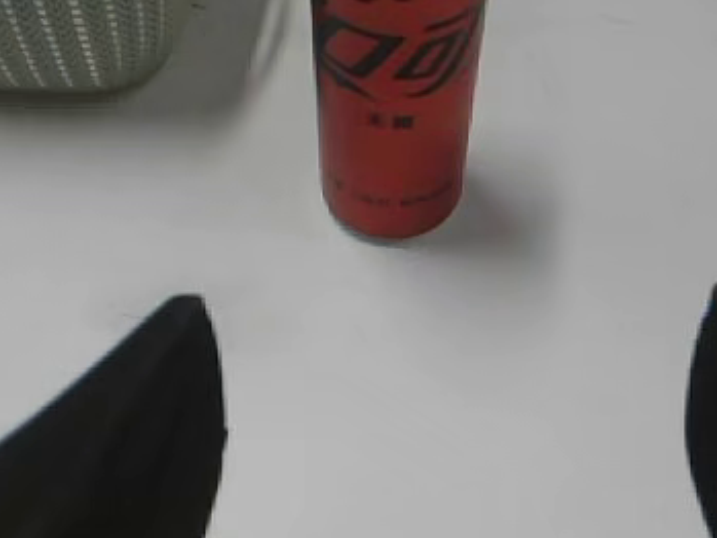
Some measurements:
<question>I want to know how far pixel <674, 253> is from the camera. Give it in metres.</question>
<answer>That's 0.382 metres.</answer>
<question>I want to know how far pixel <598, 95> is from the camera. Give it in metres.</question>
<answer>That's 0.430 metres.</answer>
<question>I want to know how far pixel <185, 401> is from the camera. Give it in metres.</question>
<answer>That's 0.109 metres.</answer>
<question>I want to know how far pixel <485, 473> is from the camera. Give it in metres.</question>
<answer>That's 0.335 metres.</answer>
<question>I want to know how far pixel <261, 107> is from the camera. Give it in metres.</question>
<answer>That's 0.427 metres.</answer>
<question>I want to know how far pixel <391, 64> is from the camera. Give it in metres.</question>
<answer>That's 0.304 metres.</answer>
